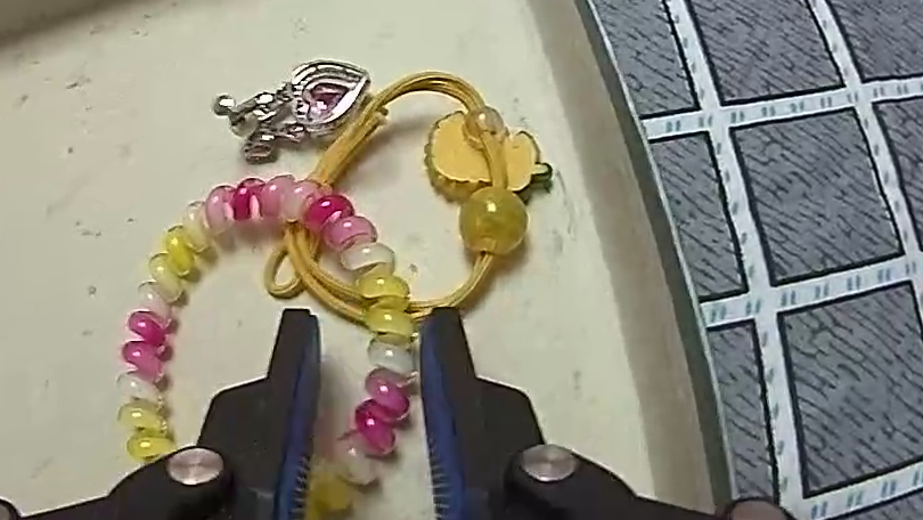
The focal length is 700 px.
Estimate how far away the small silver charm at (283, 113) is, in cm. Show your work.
Actual size ≈ 3.3 cm
Edges: (236, 132), (369, 81)
Size in pixels = sqrt((369 - 236)^2 + (132 - 81)^2) = 142 px
Distance = focal length * actual size / size in pixels = 700 * 3.3 / 142 = 16.3 cm
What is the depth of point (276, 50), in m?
0.176
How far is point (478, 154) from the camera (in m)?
0.141
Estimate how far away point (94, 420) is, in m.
0.139
